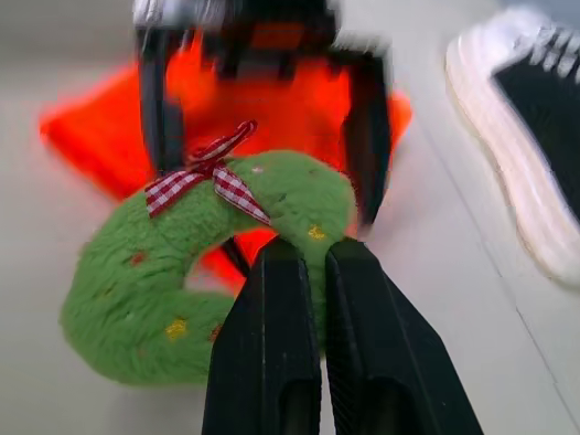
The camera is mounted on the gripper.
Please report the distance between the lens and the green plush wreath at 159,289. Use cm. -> From where the picture was taken, the green plush wreath at 159,289 is about 9.7cm away.
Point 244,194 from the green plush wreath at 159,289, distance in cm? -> Measured point to point, point 244,194 and the green plush wreath at 159,289 are 2.9cm apart.
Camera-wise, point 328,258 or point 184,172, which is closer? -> Point 328,258 and point 184,172 differ in depth, and the closer of them is point 328,258.
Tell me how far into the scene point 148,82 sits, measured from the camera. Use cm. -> Point 148,82 sits 15.7cm from the camera.
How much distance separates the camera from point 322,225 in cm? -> Along the camera's viewing axis, point 322,225 is 8.6cm out.
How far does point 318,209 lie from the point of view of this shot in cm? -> The range from the camera to point 318,209 is 8.8cm.
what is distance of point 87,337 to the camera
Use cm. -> The camera depth at point 87,337 is 9.2cm.
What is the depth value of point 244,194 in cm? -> In camera coordinates, point 244,194 has a depth of 9.7cm.
